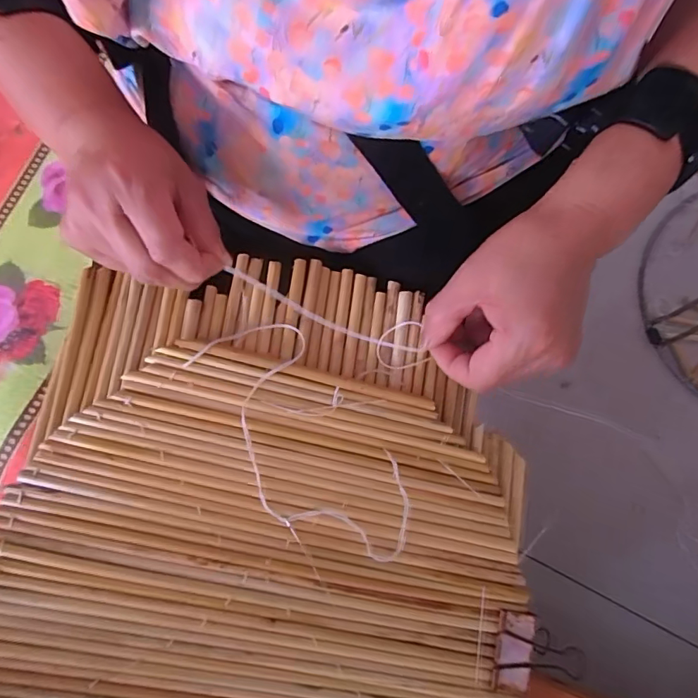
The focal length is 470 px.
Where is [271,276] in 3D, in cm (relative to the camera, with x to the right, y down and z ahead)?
(-5.5, -5.1, 34.8)

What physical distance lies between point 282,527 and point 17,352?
1.817 feet

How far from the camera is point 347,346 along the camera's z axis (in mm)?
345

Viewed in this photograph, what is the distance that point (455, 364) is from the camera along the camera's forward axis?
0.908 feet

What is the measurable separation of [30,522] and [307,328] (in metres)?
0.215

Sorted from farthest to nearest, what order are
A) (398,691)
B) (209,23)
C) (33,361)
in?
1. (33,361)
2. (398,691)
3. (209,23)

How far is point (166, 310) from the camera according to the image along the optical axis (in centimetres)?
34.1

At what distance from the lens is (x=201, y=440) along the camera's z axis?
31.4 centimetres

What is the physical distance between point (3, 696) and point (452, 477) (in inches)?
11.76

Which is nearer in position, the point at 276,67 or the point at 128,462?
the point at 276,67

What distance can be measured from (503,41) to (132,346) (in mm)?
282

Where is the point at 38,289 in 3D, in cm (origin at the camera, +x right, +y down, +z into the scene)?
(-44.2, -8.2, 69.0)

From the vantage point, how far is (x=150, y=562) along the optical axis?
294 mm

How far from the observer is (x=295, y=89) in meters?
0.251

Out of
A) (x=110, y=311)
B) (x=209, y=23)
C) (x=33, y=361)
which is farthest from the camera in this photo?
(x=33, y=361)

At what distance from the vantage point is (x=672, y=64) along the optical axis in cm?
27.0

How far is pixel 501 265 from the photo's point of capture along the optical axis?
261mm

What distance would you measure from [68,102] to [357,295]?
8.17 inches

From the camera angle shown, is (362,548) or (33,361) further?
(33,361)

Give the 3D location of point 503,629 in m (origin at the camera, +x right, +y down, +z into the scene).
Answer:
(0.104, 0.190, 0.306)

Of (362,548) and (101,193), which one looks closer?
(101,193)

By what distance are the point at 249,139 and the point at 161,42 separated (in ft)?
0.211

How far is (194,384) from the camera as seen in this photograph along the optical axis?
0.321 meters
